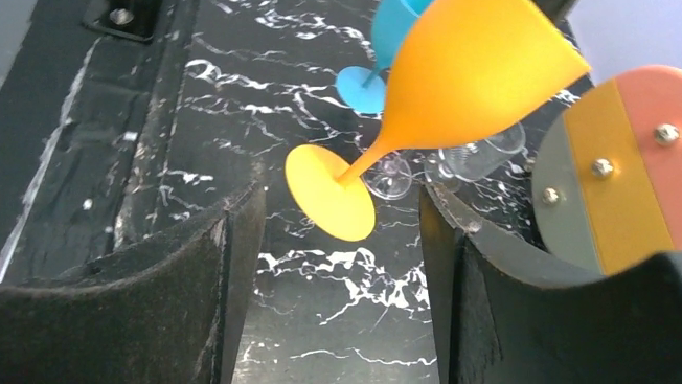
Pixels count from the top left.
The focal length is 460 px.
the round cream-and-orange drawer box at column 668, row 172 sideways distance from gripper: 301 millimeters right
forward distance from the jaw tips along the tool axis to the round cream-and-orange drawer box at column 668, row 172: 163 millimeters
